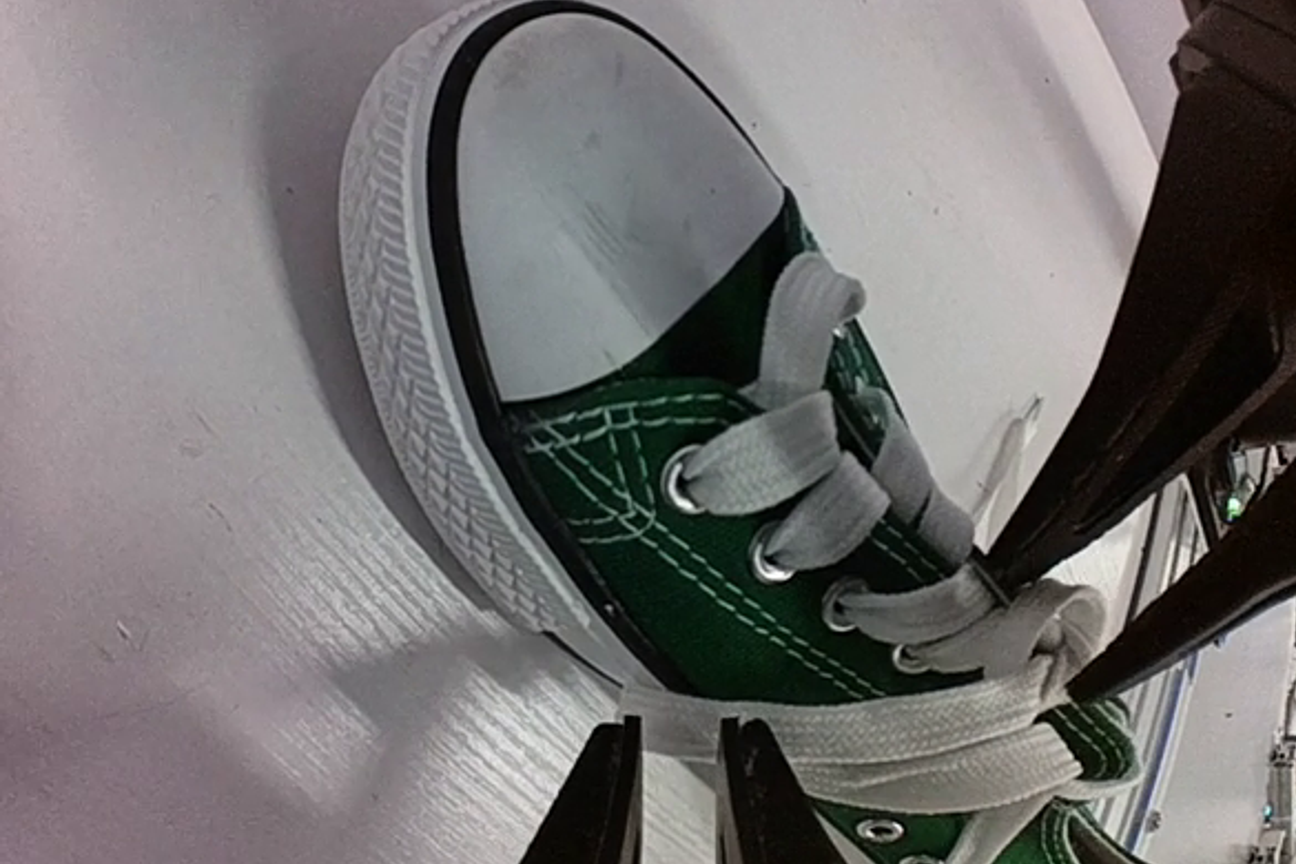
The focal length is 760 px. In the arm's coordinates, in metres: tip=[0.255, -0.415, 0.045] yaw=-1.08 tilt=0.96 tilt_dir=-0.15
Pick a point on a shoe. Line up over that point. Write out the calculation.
Shoe: pixel (648, 430)
Going straight down, the gripper lands at: (692, 744)
Gap right in the image ≈ -0.010 m
Gap up in the image ≈ 0.042 m
Image right, in the arm's axes = (cos(yaw), sin(yaw)) = (cos(-1.08), sin(-1.08)) = (0.471, -0.882)
Image up, in the arm's axes = (-sin(yaw), cos(yaw)) = (0.882, 0.471)
Move = gap right × image right + gap up × image up = -0.010 × (0.471, -0.882) + 0.042 × (0.882, 0.471) = (0.032, 0.029) m
Goal = tip + move = (0.255, -0.415) + (0.032, 0.029) = (0.287, -0.386) m
Distance to move = √(0.032² + 0.029²) = 0.043 m
Lined up before moving (within 0.02 m)? 0.043 ≥ 0.02, so no
